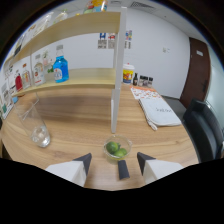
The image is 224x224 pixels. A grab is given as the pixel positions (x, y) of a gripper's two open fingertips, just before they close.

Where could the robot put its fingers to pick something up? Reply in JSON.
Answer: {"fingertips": [[103, 162], [132, 148]]}

